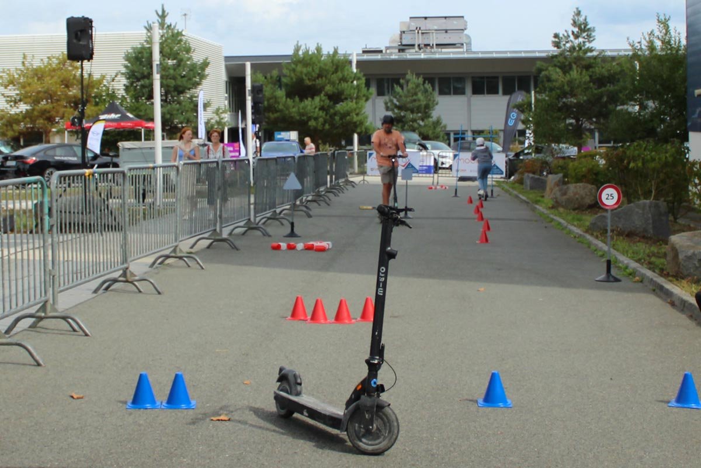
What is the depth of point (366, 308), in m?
8.906
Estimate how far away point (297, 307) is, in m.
8.930
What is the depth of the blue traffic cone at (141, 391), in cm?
584.4
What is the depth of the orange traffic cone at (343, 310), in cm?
879.7
